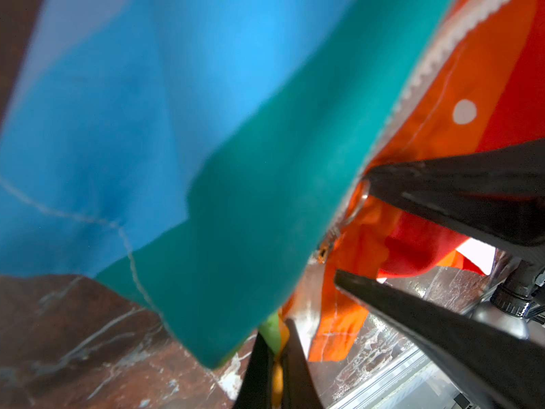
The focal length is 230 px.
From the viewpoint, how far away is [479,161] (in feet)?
0.21

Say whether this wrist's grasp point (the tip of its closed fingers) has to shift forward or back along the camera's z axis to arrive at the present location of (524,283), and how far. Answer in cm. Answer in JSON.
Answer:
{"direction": "forward", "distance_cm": 15.7}

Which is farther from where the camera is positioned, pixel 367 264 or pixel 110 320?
pixel 367 264

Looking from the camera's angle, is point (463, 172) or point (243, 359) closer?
point (463, 172)

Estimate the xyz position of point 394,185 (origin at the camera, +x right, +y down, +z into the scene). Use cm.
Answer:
(4.4, -0.6, 8.2)

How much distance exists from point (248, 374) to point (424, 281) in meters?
0.17

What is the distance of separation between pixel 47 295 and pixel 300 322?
83 mm

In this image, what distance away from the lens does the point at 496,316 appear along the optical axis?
10.54 inches

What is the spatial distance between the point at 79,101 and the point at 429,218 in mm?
111

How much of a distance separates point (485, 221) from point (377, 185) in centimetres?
3.9

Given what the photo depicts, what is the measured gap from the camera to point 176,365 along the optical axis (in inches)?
3.80

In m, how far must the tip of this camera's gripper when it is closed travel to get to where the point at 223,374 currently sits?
0.04

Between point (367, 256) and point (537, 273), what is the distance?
29.2 cm

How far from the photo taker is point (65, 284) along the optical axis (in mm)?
64

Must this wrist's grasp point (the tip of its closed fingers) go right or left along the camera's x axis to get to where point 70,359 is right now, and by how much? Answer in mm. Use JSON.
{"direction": "left", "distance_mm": 64}

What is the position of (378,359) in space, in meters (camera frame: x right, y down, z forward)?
(0.098, 0.132, 0.210)

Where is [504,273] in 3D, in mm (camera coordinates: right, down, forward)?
(284, 79, 281)

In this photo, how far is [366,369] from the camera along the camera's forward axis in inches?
8.13

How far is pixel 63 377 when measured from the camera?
76 millimetres

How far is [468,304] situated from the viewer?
27.4 centimetres

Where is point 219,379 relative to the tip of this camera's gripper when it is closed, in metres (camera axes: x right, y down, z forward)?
(-0.026, 0.030, 0.020)

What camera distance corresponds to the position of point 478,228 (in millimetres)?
83

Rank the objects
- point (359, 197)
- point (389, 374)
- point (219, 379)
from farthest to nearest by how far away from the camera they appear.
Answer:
1. point (389, 374)
2. point (219, 379)
3. point (359, 197)

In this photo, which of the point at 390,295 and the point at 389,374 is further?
the point at 389,374

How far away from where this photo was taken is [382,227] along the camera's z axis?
0.10m

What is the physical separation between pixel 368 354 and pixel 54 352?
20.6cm

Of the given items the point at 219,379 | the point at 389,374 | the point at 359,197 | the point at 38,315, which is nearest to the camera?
the point at 38,315
